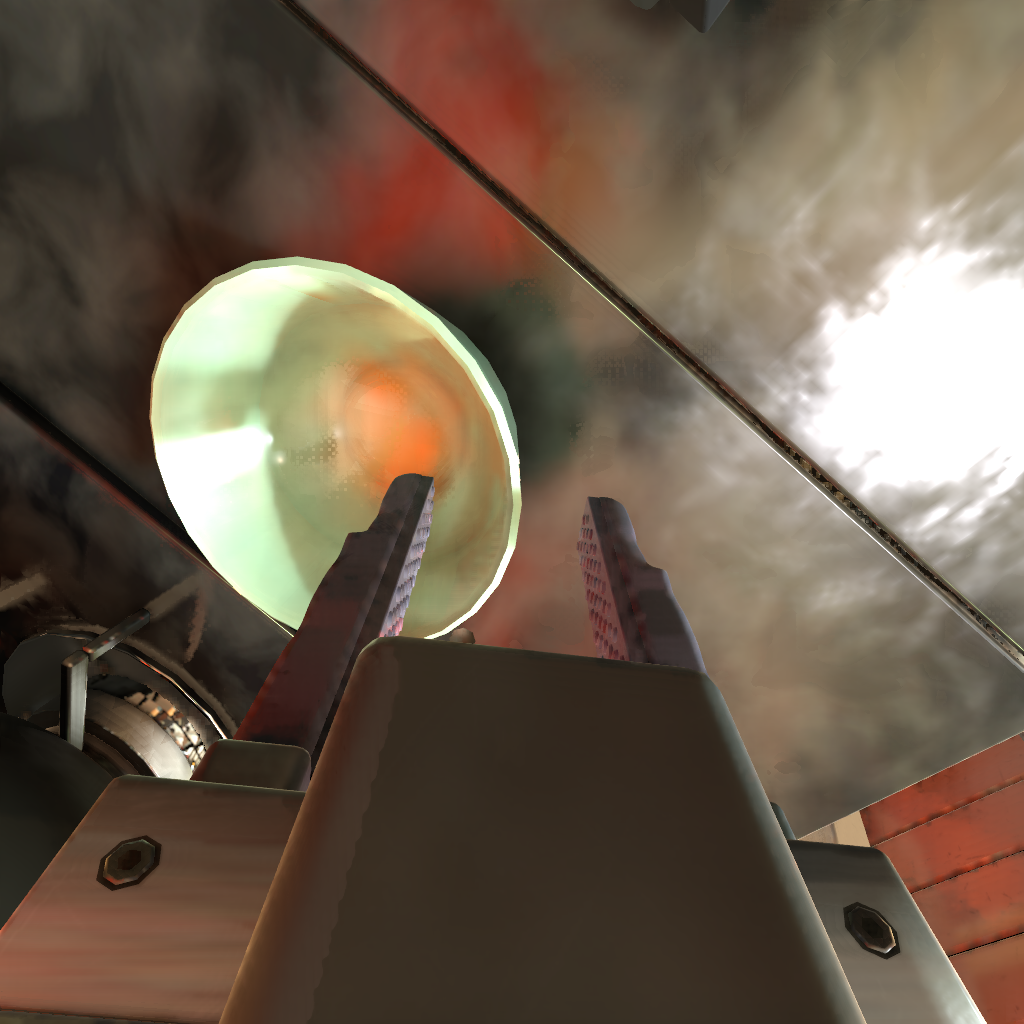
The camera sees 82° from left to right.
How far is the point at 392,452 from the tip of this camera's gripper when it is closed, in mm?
75

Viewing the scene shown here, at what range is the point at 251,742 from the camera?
73 millimetres

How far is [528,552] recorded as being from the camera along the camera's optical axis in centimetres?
23.1

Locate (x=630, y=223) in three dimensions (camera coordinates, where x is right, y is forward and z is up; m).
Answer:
(0.036, 0.177, 0.087)

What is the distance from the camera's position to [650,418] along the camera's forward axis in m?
0.198

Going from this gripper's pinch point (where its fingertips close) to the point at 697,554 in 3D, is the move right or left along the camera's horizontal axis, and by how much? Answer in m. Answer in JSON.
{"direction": "right", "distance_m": 0.069}

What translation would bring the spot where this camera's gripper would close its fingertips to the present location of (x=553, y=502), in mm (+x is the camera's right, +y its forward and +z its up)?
(17, 51, 4)

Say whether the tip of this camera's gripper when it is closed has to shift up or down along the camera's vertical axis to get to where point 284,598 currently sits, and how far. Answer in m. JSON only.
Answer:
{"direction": "down", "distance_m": 0.030}

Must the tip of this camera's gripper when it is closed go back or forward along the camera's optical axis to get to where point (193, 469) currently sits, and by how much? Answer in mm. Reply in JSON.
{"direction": "forward", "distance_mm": 24}

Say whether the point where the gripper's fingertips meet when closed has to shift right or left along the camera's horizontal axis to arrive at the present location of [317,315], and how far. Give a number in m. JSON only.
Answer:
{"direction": "left", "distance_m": 0.062}

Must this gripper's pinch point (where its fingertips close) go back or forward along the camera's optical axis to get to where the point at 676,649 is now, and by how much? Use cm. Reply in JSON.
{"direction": "back", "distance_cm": 6.3}

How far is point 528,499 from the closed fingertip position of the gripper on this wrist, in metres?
0.054

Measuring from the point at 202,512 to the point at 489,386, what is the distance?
0.114 metres

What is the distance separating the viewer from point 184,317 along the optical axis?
16.2 centimetres

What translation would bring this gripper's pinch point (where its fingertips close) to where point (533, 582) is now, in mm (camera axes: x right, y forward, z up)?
(10, 67, -28)

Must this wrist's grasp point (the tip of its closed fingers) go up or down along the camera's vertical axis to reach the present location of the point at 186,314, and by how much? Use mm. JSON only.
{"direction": "up", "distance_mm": 54}

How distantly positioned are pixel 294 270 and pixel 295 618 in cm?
11.1

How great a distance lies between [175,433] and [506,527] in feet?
0.365

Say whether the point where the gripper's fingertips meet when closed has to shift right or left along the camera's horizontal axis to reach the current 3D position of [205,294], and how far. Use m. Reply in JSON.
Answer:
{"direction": "left", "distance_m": 0.081}

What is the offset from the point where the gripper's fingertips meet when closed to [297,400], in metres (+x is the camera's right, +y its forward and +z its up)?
(-0.077, 0.045, 0.041)
